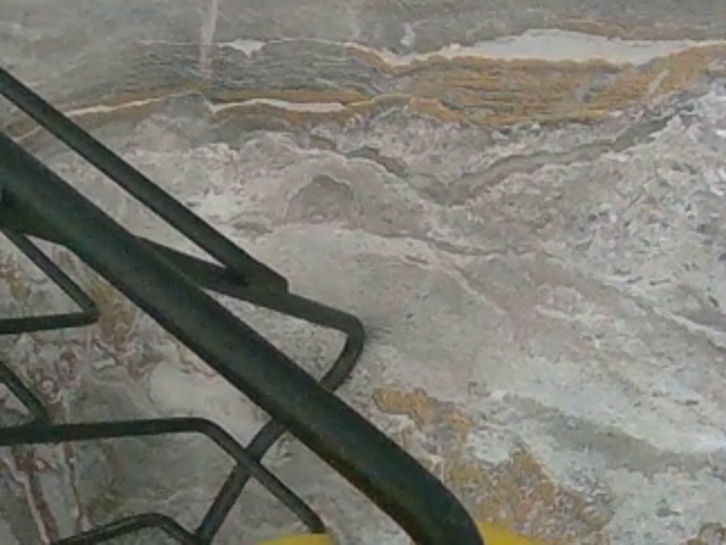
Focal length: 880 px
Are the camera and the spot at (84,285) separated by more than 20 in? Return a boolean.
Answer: False
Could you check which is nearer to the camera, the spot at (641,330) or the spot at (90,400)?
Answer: spot at (641,330)
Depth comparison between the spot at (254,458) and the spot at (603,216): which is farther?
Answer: spot at (254,458)
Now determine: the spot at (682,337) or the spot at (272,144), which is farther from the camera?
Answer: spot at (272,144)
